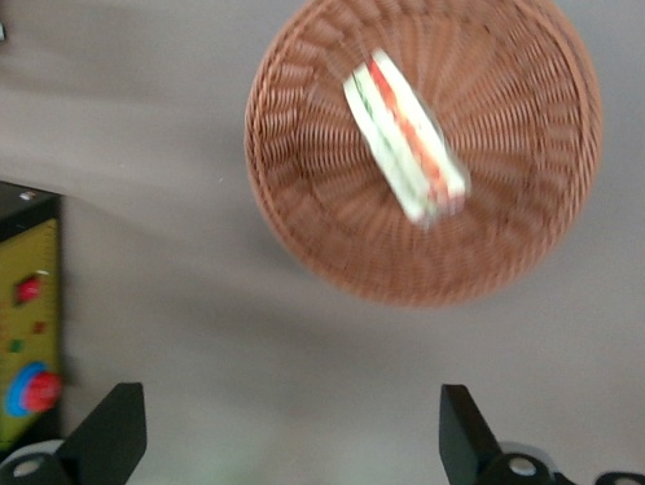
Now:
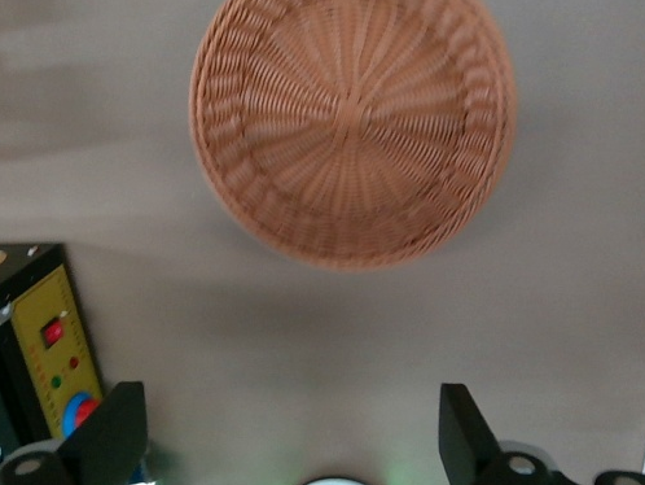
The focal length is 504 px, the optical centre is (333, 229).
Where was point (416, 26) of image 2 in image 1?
[511, 67]
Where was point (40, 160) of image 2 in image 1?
[63, 100]
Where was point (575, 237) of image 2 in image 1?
[603, 322]
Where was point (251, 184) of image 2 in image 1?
[291, 185]
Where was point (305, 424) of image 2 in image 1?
[269, 448]
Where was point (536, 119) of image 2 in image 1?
[600, 194]
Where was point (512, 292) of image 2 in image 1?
[524, 362]
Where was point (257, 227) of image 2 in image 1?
[287, 233]
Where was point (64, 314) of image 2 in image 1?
[43, 273]
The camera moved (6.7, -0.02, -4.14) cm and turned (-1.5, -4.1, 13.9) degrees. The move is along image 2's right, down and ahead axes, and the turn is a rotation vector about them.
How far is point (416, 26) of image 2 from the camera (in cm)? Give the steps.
Match in image 1: (511, 67)
Lens distortion: small
Without the rotation = (511, 67) rotated by (1.5, 4.1, -13.9) degrees = (506, 4)
Parallax in x = 506 − 416 = 90 px
Pixels from centre = 506 − 333 = 173 px
Depth = (focal length × move right − pixels from centre × move ahead) / parallax = (504 × 6.7 − 173 × (-4.14)) / 90 = (3376.8 − (-716.22)) / 90 = 4093.02 / 90 = 45.5 cm
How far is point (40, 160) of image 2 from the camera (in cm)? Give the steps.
Match in image 1: (63, 100)
Lens distortion: small
Without the rotation = (63, 100) rotated by (1.5, 4.1, -13.9) degrees = (83, 153)
Parallax in x = 83 − 40 = 43 px
Pixels from centre = 83 − 333 = -250 px
Depth = (focal length × move right − pixels from centre × move ahead) / parallax = (504 × 6.7 − (-250) × (-4.14)) / 43 = (3376.8 − 1035) / 43 = 2341.8 / 43 = 54.5 cm
